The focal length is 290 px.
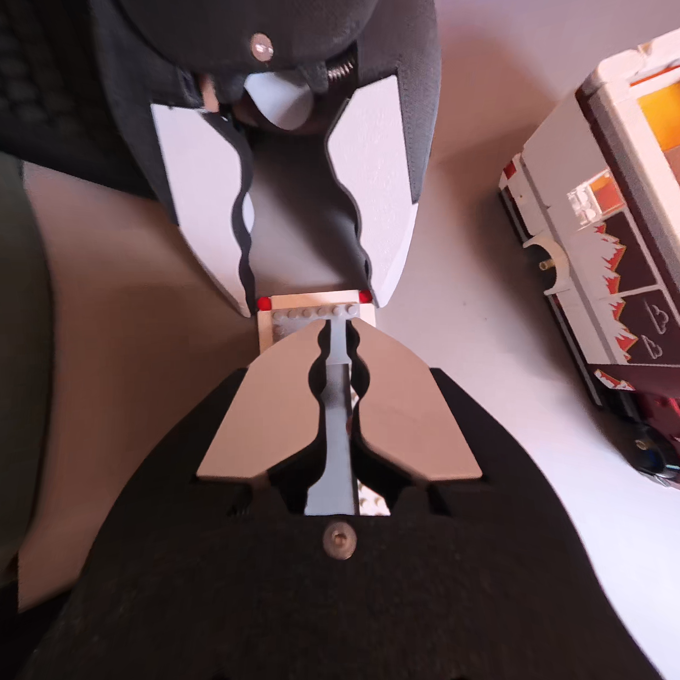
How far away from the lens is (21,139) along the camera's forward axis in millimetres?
156

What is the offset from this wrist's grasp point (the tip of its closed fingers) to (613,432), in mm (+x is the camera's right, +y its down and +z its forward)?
(151, 59, 12)

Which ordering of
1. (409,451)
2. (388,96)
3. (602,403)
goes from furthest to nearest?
(602,403) → (388,96) → (409,451)

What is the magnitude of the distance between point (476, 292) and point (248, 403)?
139 mm

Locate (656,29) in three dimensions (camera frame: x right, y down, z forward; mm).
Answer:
(185, -181, 167)

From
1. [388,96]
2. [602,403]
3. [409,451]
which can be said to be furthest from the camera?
[602,403]

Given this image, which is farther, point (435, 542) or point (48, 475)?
point (48, 475)

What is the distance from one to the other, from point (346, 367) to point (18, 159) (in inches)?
9.15

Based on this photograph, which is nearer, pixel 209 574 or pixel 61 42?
pixel 209 574

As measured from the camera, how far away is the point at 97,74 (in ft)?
0.50

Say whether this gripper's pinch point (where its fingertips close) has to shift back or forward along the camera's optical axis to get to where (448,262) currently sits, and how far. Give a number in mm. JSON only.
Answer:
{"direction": "forward", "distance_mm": 19}

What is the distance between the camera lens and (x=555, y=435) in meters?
0.16

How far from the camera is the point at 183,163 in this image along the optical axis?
10.4 cm

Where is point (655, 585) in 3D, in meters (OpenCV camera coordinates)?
(0.168, 0.131, 0.152)

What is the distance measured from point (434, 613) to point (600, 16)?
0.30m

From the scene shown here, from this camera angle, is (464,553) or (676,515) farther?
(676,515)

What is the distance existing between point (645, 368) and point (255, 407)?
15.9 cm

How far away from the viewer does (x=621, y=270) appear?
0.12 metres

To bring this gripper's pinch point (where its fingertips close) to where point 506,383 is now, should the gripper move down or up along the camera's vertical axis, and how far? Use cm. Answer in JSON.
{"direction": "down", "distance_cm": 3.2}

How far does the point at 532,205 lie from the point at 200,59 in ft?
0.50

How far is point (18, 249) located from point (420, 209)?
0.23 meters

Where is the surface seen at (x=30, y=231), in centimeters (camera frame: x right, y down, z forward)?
(-18.2, -6.4, 16.8)

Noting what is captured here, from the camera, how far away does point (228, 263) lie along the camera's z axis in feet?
0.42

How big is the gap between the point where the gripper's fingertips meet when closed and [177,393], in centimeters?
10.1

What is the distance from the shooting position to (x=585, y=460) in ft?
0.51

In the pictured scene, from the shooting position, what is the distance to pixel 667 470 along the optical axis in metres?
0.14

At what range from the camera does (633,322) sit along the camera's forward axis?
11.8 cm
